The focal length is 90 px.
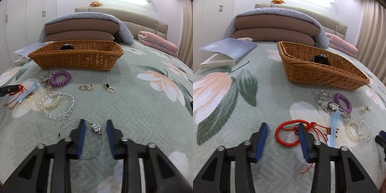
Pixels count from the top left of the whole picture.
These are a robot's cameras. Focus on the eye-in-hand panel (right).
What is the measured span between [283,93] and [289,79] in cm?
4.5

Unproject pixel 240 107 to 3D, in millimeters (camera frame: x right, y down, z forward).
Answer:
(-81, 17, 136)

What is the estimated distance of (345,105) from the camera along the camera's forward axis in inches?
7.42

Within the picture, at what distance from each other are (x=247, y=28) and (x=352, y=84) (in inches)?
27.16

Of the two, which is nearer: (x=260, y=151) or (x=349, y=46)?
(x=260, y=151)

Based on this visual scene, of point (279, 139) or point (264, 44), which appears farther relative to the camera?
point (264, 44)

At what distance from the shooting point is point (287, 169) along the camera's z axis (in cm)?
8.4

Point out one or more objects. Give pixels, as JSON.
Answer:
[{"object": "glaring wall lamp", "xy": [321, 1]}]

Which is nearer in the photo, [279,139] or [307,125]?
[279,139]

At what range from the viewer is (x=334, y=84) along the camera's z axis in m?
0.222

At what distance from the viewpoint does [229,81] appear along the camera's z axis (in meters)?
0.176

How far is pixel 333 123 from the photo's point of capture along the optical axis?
0.447 ft

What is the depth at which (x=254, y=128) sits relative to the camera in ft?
0.380

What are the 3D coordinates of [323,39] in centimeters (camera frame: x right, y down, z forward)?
(29.8, -49.1, 64.0)

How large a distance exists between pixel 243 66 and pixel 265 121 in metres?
0.194

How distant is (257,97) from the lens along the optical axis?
0.521 ft

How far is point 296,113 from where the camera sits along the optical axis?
0.149m

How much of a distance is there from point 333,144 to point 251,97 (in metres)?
0.159
